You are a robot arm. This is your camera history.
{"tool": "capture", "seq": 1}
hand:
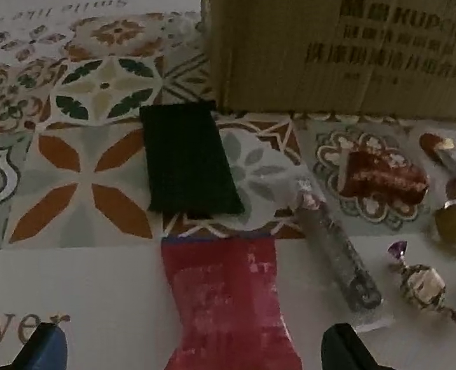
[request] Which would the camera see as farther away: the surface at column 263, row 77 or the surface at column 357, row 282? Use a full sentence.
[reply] Of the surface at column 263, row 77 and the surface at column 357, row 282, the one farther from the camera is the surface at column 263, row 77.
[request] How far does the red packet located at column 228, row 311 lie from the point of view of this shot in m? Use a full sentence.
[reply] The camera sees the red packet located at column 228, row 311 at a depth of 0.154 m.
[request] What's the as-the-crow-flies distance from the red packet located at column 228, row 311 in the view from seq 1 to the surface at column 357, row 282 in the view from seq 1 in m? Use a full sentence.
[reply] From the red packet located at column 228, row 311 in the view from seq 1 to the surface at column 357, row 282 in the view from seq 1 it is 0.064 m.
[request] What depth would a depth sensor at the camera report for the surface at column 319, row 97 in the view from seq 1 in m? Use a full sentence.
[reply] The distance between the lens and the surface at column 319, row 97 in the view from seq 1 is 0.264 m.
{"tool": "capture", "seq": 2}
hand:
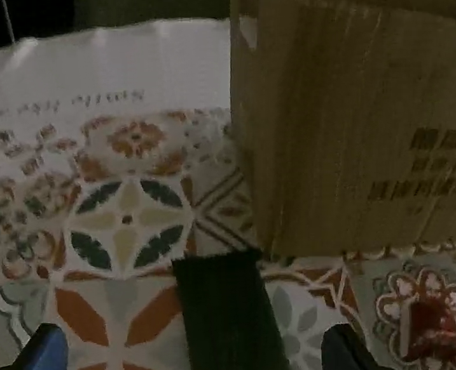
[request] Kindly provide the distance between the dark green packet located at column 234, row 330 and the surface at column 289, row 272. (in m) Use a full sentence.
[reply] The direct distance between the dark green packet located at column 234, row 330 and the surface at column 289, row 272 works out to 0.054 m.
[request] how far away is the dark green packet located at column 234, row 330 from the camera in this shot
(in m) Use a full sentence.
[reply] Along the camera's viewing axis, the dark green packet located at column 234, row 330 is 0.187 m out.
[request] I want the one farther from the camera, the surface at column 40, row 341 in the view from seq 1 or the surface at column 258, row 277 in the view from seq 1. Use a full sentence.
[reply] Measured from the camera, the farther of the surface at column 40, row 341 in the view from seq 1 and the surface at column 258, row 277 in the view from seq 1 is the surface at column 258, row 277 in the view from seq 1.
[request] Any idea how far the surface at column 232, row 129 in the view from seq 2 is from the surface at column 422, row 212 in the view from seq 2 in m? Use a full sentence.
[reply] The distance separating the surface at column 232, row 129 in the view from seq 2 and the surface at column 422, row 212 in the view from seq 2 is roughly 0.166 m.
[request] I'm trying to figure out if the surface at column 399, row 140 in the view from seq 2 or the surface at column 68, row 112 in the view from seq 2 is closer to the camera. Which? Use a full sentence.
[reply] Of the two, the surface at column 399, row 140 in the view from seq 2 and the surface at column 68, row 112 in the view from seq 2, the one nearest the camera is the surface at column 399, row 140 in the view from seq 2.
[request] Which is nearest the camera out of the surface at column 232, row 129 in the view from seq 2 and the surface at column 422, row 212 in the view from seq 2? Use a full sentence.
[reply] Between the surface at column 232, row 129 in the view from seq 2 and the surface at column 422, row 212 in the view from seq 2, the one that comes first in depth is the surface at column 422, row 212 in the view from seq 2.
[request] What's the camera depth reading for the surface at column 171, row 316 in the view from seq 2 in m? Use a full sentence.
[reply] The surface at column 171, row 316 in the view from seq 2 sits 0.200 m from the camera.
